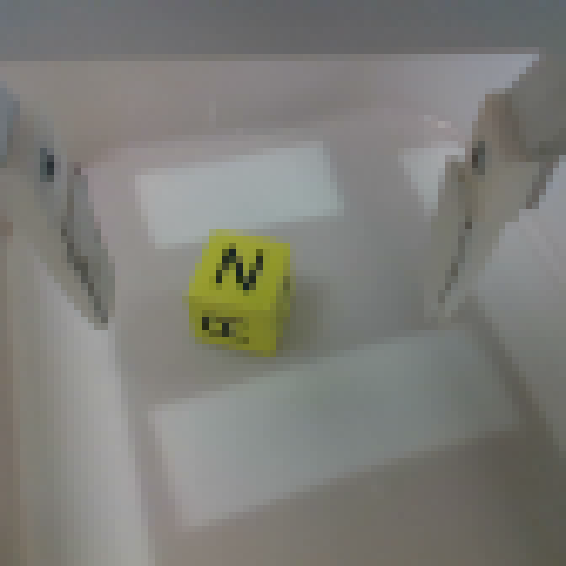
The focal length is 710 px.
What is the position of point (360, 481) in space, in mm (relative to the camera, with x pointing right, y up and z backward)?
(26, -73, -261)

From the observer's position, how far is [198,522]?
25.2cm

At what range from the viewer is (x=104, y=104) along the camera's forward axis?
347 millimetres

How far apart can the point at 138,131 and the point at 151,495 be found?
0.189 meters

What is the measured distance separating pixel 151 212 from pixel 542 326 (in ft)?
0.607

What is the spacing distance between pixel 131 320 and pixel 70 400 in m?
0.043

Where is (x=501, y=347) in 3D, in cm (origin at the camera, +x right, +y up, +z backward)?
(8.8, -2.6, -29.6)

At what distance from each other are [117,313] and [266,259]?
0.242 ft

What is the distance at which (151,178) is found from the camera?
13.91 inches

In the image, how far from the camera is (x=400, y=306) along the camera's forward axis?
1.011 feet

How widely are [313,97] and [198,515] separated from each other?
8.74 inches

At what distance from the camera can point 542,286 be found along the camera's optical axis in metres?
0.316

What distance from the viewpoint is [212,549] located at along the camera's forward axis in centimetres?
24.7

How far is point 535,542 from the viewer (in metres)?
0.249

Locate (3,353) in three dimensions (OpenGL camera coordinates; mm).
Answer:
(-117, -29, -291)

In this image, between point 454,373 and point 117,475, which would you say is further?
point 454,373

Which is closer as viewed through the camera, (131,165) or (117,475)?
(117,475)

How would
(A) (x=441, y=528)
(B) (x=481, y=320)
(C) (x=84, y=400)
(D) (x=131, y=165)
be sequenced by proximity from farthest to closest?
(D) (x=131, y=165)
(B) (x=481, y=320)
(C) (x=84, y=400)
(A) (x=441, y=528)

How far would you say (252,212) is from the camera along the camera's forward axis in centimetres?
34.1

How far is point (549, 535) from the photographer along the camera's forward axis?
0.250 meters

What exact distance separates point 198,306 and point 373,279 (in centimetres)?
8.5

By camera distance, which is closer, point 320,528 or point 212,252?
point 320,528

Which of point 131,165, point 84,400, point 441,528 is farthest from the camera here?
point 131,165
